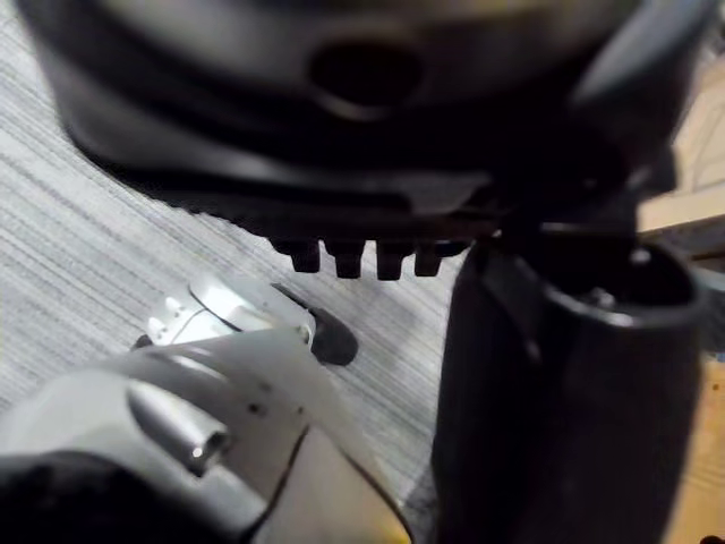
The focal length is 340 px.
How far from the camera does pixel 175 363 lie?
0.08m

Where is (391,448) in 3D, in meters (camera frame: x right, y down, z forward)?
(0.021, 0.265, 0.575)

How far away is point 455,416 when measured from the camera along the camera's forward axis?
2.57 inches

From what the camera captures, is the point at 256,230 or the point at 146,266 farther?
the point at 146,266

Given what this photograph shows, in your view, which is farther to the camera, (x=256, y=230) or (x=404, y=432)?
(x=404, y=432)

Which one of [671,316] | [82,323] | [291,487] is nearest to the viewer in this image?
[671,316]

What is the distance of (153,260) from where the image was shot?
499 mm

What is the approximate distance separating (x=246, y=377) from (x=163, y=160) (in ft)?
0.21

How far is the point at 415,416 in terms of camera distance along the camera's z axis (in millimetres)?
589

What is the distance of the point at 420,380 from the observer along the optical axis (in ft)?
1.95

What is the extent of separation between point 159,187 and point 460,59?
0.160 feet

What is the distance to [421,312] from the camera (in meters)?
0.60

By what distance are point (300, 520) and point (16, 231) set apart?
0.63m

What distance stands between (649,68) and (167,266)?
1.896 ft

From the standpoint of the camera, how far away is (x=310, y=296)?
1.776 feet

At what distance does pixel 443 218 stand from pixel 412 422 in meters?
0.58

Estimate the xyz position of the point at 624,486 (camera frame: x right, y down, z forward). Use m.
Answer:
(0.033, 0.026, 0.045)

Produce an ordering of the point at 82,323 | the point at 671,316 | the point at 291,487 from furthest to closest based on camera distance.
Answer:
the point at 82,323 → the point at 291,487 → the point at 671,316

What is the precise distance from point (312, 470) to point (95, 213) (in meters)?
0.58

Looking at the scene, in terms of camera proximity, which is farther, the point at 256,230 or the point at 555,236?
the point at 256,230

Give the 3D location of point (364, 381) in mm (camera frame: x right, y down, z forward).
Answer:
(-24, 149, 563)

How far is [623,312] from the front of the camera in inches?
1.72

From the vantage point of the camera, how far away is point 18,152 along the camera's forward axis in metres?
0.45
